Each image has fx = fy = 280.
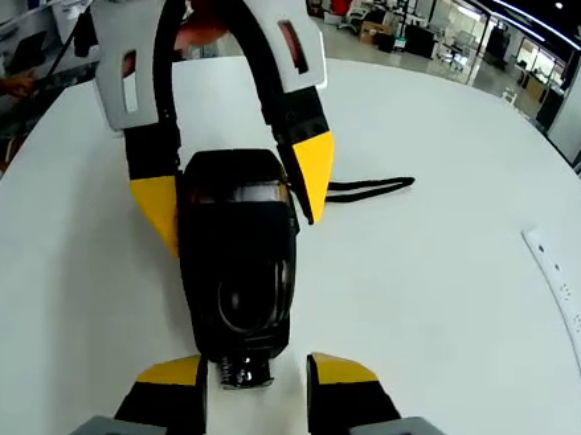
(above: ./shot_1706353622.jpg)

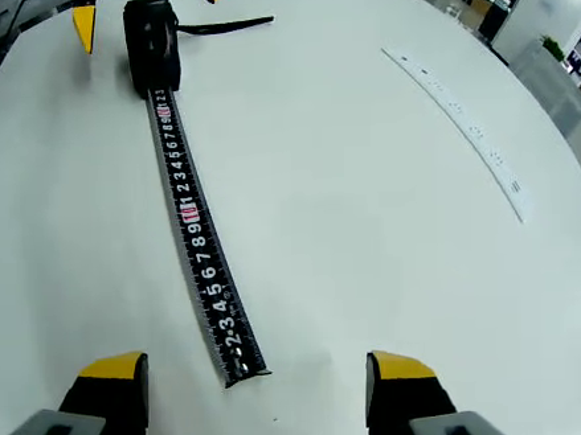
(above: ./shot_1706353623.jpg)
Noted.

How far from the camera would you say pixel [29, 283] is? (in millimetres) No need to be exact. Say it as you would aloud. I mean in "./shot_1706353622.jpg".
one hundred twenty-eight millimetres
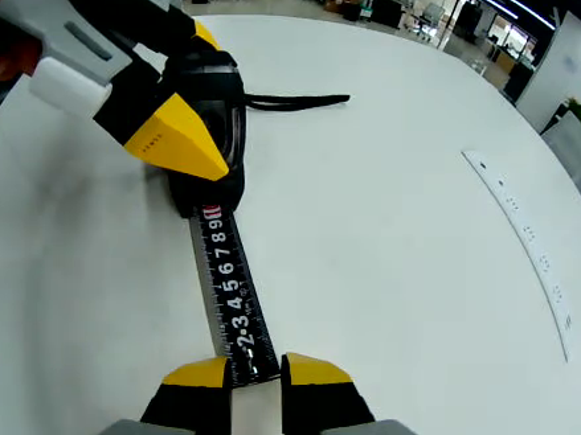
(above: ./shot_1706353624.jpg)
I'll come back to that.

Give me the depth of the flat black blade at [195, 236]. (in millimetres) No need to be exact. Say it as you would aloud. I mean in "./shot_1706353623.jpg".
one hundred fifty-eight millimetres
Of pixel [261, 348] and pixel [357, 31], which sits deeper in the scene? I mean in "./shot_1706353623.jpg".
pixel [357, 31]
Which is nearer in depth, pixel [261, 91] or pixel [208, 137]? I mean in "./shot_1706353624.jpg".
pixel [208, 137]
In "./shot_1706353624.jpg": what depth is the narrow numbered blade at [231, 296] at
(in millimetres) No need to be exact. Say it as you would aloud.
one hundred thirty-two millimetres
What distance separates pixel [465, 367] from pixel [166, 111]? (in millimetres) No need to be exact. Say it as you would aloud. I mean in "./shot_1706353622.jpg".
two hundred twenty-four millimetres
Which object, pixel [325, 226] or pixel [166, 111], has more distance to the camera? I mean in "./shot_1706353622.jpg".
pixel [325, 226]
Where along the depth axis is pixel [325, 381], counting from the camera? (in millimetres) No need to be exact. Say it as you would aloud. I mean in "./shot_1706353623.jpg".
one hundred forty-five millimetres
